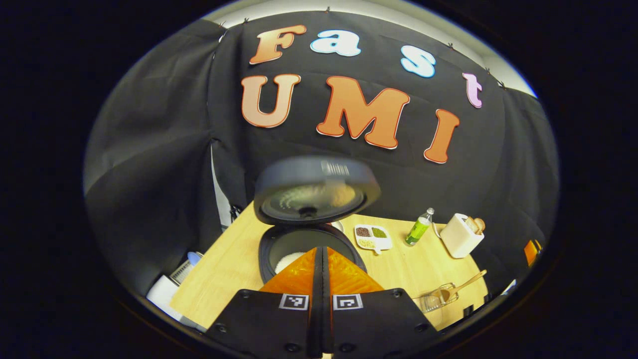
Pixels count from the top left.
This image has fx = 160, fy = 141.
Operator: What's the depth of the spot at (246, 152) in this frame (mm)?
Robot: 856 mm
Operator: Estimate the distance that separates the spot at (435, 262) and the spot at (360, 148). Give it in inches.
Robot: 26.5 in
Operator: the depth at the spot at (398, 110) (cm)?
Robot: 57.4 cm
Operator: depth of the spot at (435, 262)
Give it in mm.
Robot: 448 mm
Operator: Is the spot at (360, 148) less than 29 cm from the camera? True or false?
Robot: false
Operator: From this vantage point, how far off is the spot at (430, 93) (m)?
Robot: 0.497 m
